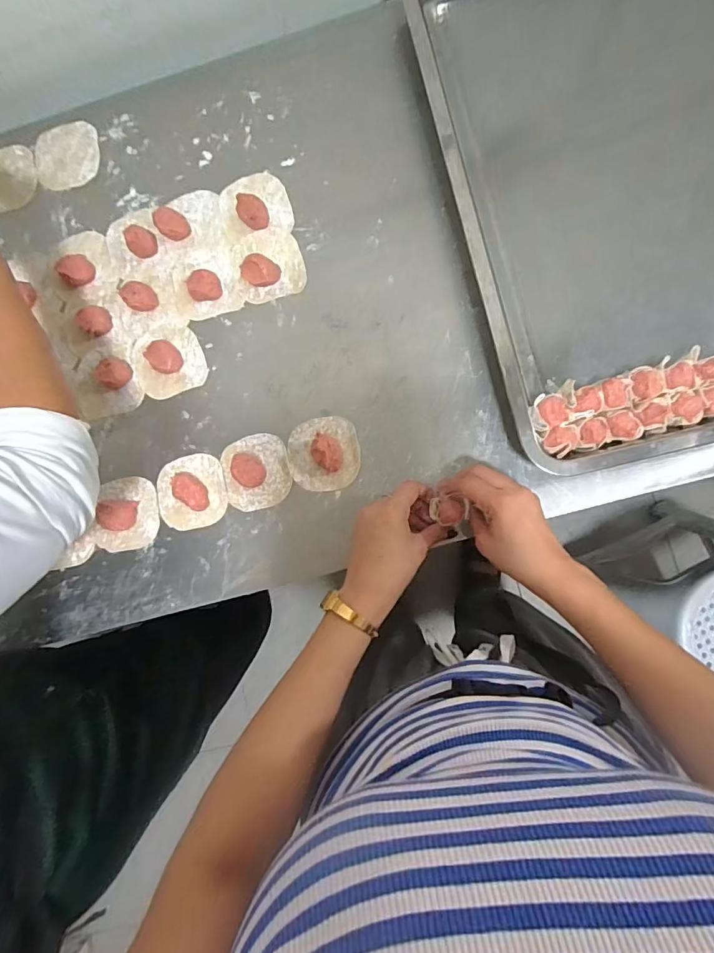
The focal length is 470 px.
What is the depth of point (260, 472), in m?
0.479
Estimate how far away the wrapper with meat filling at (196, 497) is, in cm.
50.0
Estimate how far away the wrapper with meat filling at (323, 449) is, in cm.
48.6
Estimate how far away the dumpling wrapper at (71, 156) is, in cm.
55.6
